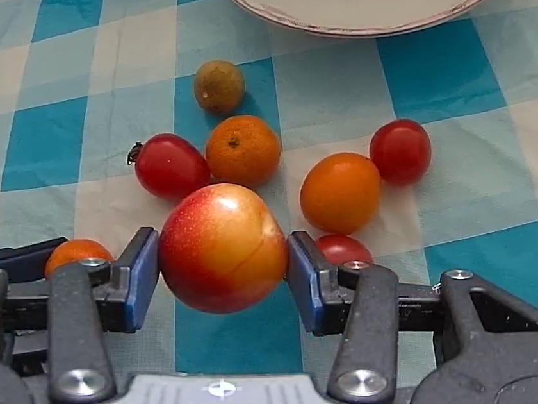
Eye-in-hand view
Q1. Pulling the flowered white plate at (460, 4) toward the side edge of the photo it's farthest from: right or left?
A1. left

Q2. For the part of the flowered white plate at (460, 4) to be deleted by the crop, which half of the frame should be trimmed off, right or left?
A2. right

